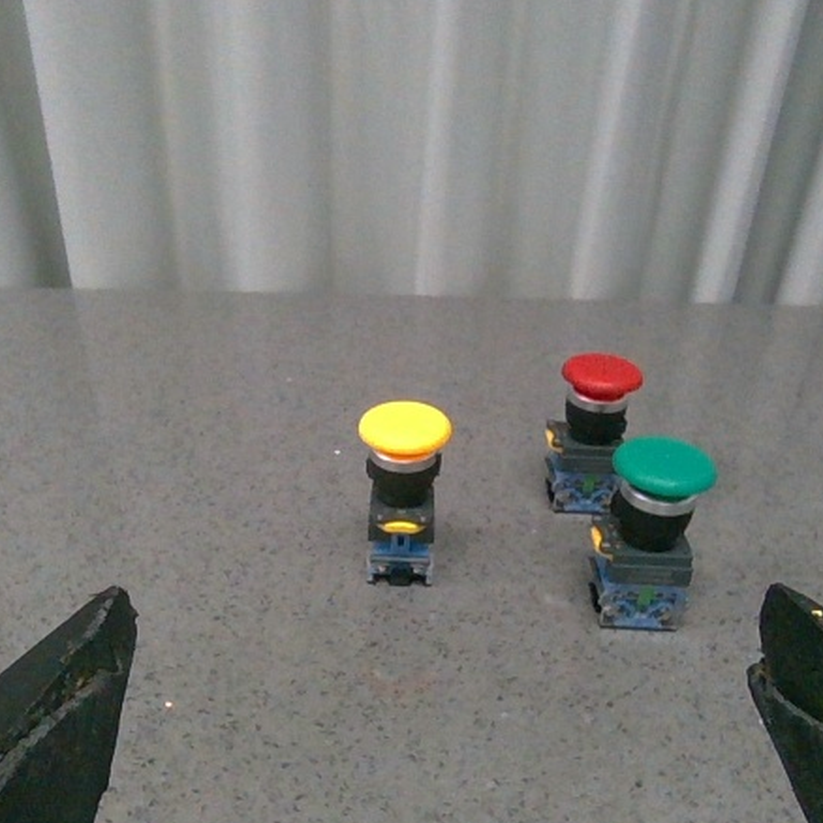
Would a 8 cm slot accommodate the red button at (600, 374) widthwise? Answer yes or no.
Yes
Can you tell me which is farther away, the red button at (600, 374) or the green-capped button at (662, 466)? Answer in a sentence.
It would be the red button.
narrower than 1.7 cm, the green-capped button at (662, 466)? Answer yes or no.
No
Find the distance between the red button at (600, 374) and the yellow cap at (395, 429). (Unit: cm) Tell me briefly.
Close to 11.2 cm.
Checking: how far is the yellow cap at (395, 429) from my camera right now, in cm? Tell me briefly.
Looks like 30.7 cm.
